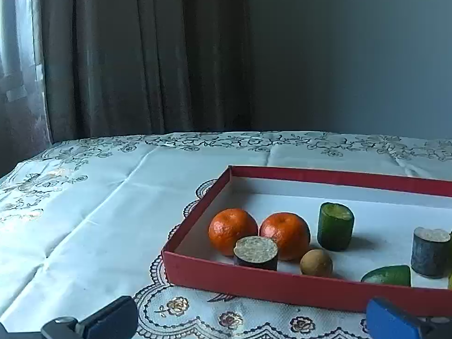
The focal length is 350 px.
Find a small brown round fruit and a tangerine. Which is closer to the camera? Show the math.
Small brown round fruit: pixel (315, 263), depth ≈ 26.1 cm
Tangerine: pixel (229, 225), depth ≈ 29.1 cm
Depths: 26.1 < 29.1
Closer to the camera: small brown round fruit
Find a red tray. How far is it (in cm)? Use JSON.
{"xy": [387, 206], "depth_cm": 37.7}
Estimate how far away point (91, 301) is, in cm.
25.7
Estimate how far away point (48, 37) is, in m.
0.592
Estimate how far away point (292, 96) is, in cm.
124.0
